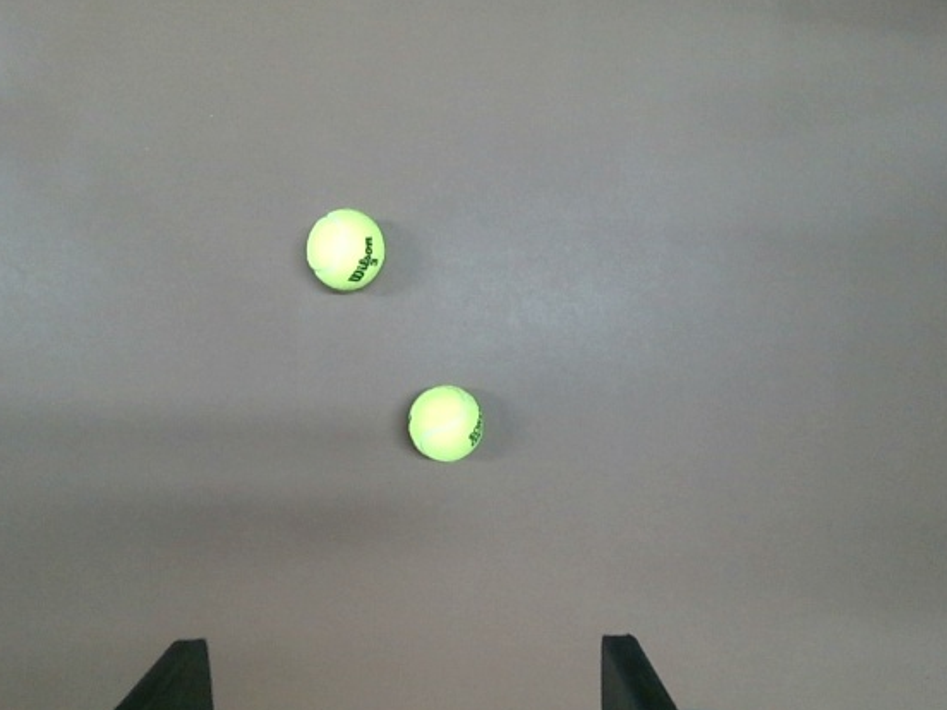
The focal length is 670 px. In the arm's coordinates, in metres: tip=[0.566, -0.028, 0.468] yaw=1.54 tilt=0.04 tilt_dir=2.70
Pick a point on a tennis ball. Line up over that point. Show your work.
Tennis ball: pixel (345, 251)
Where the gripper would land: (425, 438)
Error right in the picture ≈ -0.065 m
Error up in the picture ≈ 0.161 m
Picture right, in the arm's axes = (cos(yaw), sin(yaw)) = (cos(1.54), sin(1.54)) = (0.031, 1.000)
Picture up, in the arm's axes = (-sin(yaw), cos(yaw)) = (-1.000, 0.031)
Move = error right * picture right + error up * picture up = -0.065 * (0.031, 1.000) + 0.161 * (-1.000, 0.031) = (-0.163, -0.060) m
New position = tip + move = (0.566, -0.028) + (-0.163, -0.060) = (0.403, -0.088) m
Distance to move = sqrt((-0.163)^2 + (-0.060)^2) = 0.174 m
Lined up before the move (within 0.02 m)? 0.174 >= 0.02, so no
